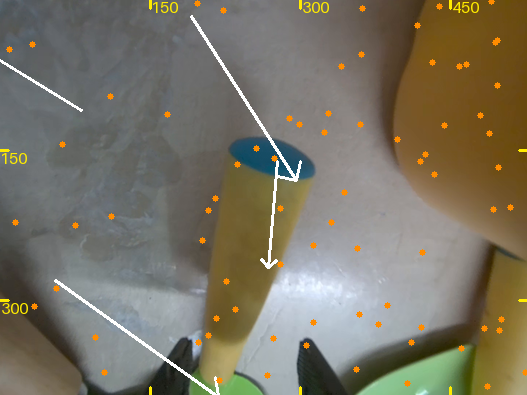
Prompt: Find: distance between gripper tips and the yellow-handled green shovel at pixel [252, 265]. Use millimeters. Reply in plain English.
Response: Looks like 41 mm.

